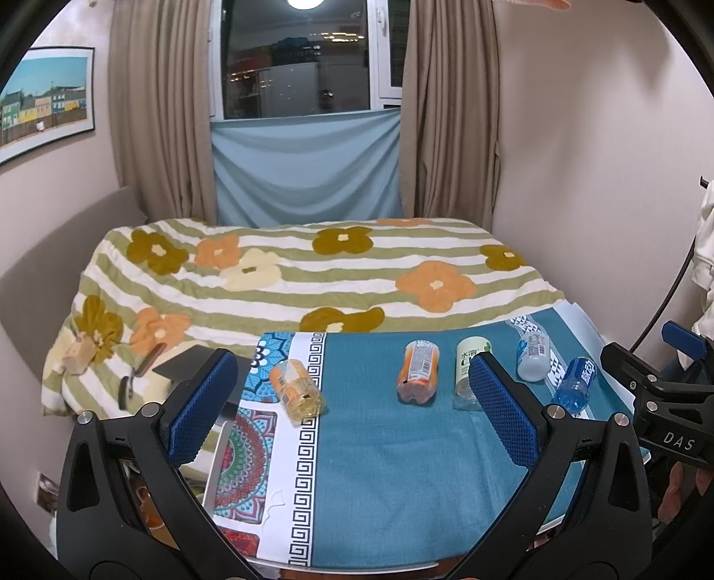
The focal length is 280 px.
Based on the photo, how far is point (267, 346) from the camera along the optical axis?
48.5 cm

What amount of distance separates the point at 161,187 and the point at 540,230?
6.467 feet

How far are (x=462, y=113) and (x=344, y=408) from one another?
150.5 centimetres

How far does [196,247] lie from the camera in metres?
1.160

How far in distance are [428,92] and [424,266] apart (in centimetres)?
94.1

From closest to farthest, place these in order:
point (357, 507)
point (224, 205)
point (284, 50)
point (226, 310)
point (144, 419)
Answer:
point (144, 419)
point (357, 507)
point (226, 310)
point (284, 50)
point (224, 205)

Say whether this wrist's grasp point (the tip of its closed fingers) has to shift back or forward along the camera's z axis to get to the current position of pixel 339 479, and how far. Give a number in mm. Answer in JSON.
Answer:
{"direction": "forward", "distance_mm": 151}

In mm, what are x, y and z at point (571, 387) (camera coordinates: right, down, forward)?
(338, 178, 305)

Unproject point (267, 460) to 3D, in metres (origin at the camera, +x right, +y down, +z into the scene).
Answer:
(-0.121, 0.256, 0.299)

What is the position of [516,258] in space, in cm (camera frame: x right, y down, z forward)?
(69.4, -6.7, 104.6)

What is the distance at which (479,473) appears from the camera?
269mm

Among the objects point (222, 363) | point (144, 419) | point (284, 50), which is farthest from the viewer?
point (284, 50)

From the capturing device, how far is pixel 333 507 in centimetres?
24.6

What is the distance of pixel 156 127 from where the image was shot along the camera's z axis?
100.3cm

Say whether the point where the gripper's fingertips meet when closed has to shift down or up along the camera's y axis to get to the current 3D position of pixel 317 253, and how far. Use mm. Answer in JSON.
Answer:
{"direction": "up", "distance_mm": 117}

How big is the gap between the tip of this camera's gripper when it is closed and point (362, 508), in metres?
0.278

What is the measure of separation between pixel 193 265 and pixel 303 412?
969mm

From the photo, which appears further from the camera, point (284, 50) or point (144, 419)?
point (284, 50)

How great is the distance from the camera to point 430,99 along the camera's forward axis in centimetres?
119.8

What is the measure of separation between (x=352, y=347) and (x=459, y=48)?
59.93 inches

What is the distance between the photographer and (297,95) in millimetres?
1277

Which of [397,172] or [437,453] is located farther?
[397,172]

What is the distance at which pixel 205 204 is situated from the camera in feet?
4.592

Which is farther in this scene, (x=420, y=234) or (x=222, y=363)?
(x=420, y=234)

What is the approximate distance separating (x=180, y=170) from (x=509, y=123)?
1.770m

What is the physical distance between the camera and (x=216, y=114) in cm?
122.6

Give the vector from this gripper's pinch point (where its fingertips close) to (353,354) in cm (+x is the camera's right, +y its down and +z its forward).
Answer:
(-0.3, 10.7, 34.3)
